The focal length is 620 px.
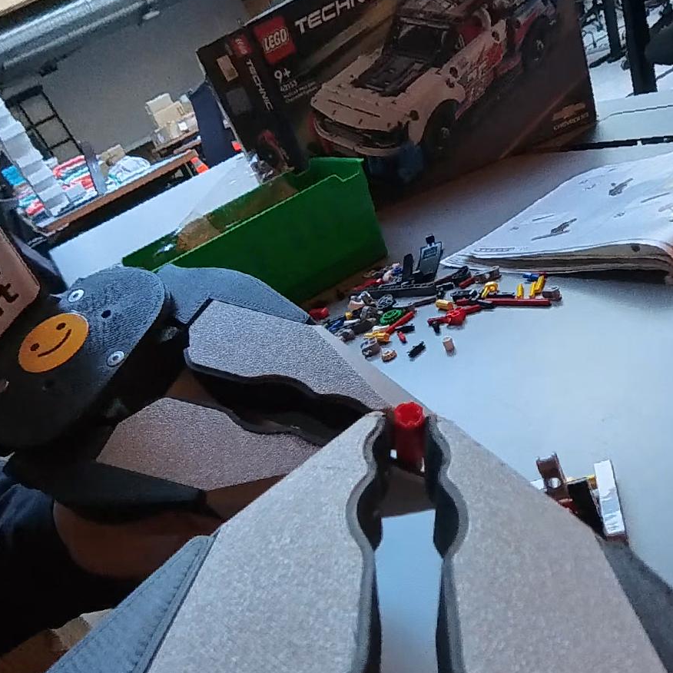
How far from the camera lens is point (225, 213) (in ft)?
2.854

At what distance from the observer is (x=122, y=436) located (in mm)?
186

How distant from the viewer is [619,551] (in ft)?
0.275

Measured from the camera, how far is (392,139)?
36.21 inches

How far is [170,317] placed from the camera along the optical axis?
0.215m

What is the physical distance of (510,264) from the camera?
1.812 ft

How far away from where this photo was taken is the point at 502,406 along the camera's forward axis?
0.369m
